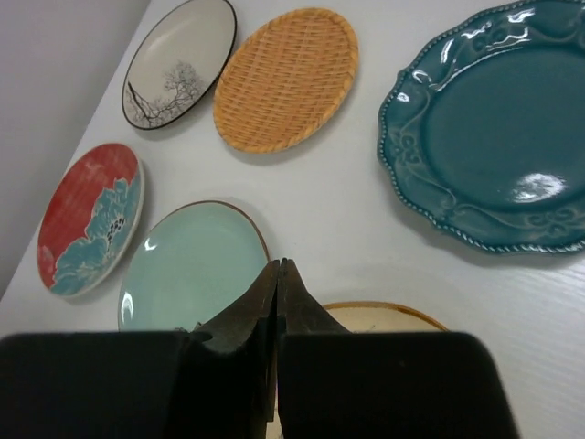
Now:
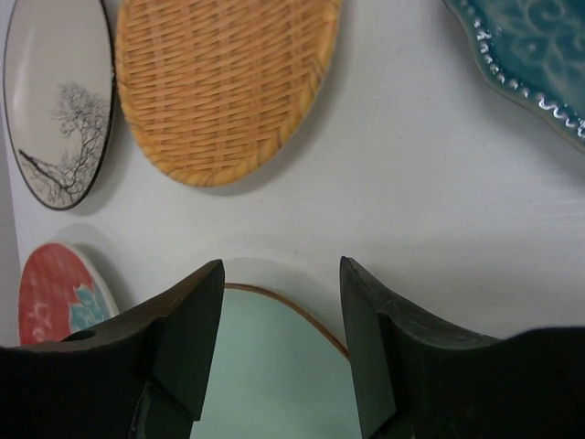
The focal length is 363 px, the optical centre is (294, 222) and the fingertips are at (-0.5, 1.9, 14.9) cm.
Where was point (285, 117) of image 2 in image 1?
[295, 135]
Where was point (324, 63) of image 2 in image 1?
[324, 120]
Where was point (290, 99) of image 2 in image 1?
[302, 128]
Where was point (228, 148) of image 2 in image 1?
[261, 137]
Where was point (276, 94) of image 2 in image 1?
[297, 123]
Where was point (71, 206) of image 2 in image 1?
[147, 129]
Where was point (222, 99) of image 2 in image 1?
[270, 113]
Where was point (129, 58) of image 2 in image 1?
[233, 69]
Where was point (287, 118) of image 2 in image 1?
[296, 135]
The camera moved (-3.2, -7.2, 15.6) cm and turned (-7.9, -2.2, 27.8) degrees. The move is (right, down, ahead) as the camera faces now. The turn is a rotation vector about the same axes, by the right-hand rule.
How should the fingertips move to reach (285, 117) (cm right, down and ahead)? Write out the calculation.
In image 1: (295, 135)
Lens distortion: small
With the camera's turn undone = (295, 135) rotated by (7.9, 2.2, -27.8) degrees = (254, 89)
Disparity in x = 254 - 285 = -31 px
Pixels from centre = 254 - 294 = -40 px
Depth = (focal length × move right - pixels from centre × move ahead) / disparity = (363 × (-3.2) - (-40) × 15.6) / (-31) = (-1161.6 - (-624)) / (-31) = -537.6 / (-31) = 17.3 cm
Right of the camera = (x - centre x) × depth / focal length = (285 - 294) × 17.3 / 363 = -0.4 cm
Down from the camera = (y - centre y) × depth / focal length = (117 - 222) × 17.3 / 363 = -5.0 cm
Offset = (right, down, depth) - fingertips = (-0.4, -5.0, 17.3) - (-0.5, 1.9, 14.9) = (0.1, -6.9, 2.4) cm
Between the fingers? no
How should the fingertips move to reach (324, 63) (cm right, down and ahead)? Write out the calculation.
In image 1: (324, 120)
Lens distortion: small
With the camera's turn undone = (324, 120) rotated by (7.9, 2.2, -27.8) degrees = (273, 59)
Disparity in x = 273 - 324 = -51 px
Pixels from centre = 273 - 294 = -21 px
Depth = (focal length × move right - pixels from centre × move ahead) / disparity = (363 × (-3.2) - (-21) × 15.6) / (-51) = (-1161.6 - (-327.6)) / (-51) = -834 / (-51) = 16.4 cm
Right of the camera = (x - centre x) × depth / focal length = (324 - 294) × 16.4 / 363 = 1.4 cm
Down from the camera = (y - centre y) × depth / focal length = (63 - 222) × 16.4 / 363 = -7.2 cm
Offset = (right, down, depth) - fingertips = (1.4, -7.2, 16.4) - (-0.5, 1.9, 14.9) = (1.9, -9.1, 1.5) cm
Between the fingers? no
